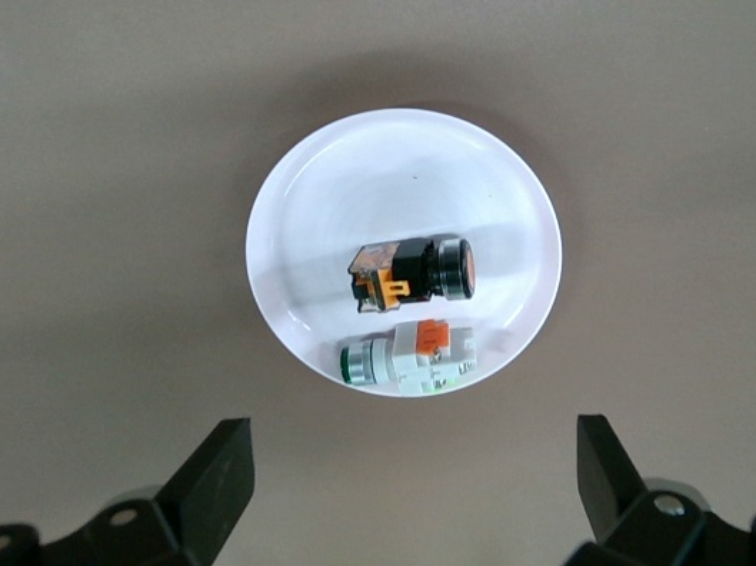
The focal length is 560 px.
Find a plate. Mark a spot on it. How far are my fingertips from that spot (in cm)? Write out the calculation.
Where the fingertips would meet: at (413, 426), depth: about 16.4 cm
Plate: at (388, 173), depth: about 32.2 cm
Forward = object depth - fingertip depth = 32.2 - 16.4 = 15.8 cm
Right of the fingertips: about -2.5 cm
Down from the fingertips: about -9.0 cm
Straight-line distance = sqrt(forward^2 + right^2 + down^2) = sqrt(15.8^2 + (-2.5)^2 + (-9.0)^2) = 18.4 cm
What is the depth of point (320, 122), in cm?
31.4
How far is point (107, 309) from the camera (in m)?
0.351
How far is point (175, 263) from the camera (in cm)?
34.2
